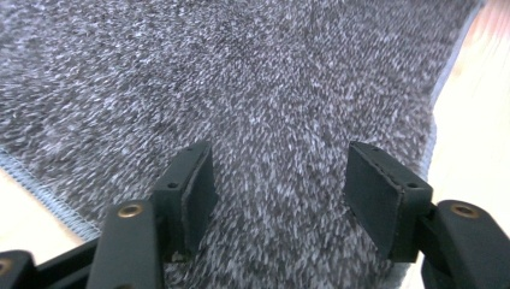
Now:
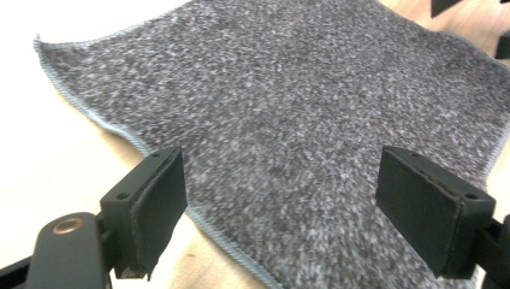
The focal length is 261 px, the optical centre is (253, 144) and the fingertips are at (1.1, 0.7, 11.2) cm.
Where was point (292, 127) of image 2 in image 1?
[190, 74]
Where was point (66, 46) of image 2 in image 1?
out of view
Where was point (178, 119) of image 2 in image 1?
[33, 83]
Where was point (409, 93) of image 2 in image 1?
[341, 22]
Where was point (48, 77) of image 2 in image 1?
out of view
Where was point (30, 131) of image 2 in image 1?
out of view
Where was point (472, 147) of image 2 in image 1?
[416, 71]
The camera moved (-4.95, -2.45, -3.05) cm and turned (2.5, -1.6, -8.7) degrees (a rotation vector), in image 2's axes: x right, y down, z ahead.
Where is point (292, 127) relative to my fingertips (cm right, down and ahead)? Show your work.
Same point in image 1: (190, 74)
Lens distortion: small
Without the rotation = (190, 74) rotated by (-2.5, 1.6, 8.7) degrees = (209, 78)
Disparity in x = 209 − 292 = -83 px
Pixels from centre = 209 − 253 = -44 px
Depth = (focal length × move right − pixels from centre × move ahead) / disparity = (261 × (-4.95) − (-44) × (-3.05)) / (-83) = (-1291.95 − 134.2) / (-83) = -1426.15 / (-83) = 17.2 cm
Right of the camera = (x − centre x) × depth / focal length = (292 − 253) × 17.2 / 261 = 2.6 cm
Down from the camera = (y − centre y) × depth / focal length = (127 − 144) × 17.2 / 261 = -1.1 cm
Offset = (right, down, depth) − fingertips = (2.6, -1.1, 17.2) − (1.1, 0.7, 11.2) = (1.5, -1.8, 6.0) cm
Between the fingers? no
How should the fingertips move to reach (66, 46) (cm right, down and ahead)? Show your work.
Same point in image 1: out of view, so can't triangulate
Depth ≈ 17.1 cm
Right of the camera ≈ -12.4 cm
Down from the camera ≈ -6.5 cm
Offset = (right, down, depth) − fingertips = (-12.4, -6.5, 17.1) − (1.1, 0.7, 11.2) = (-13.5, -7.2, 5.9) cm
Between the fingers? no
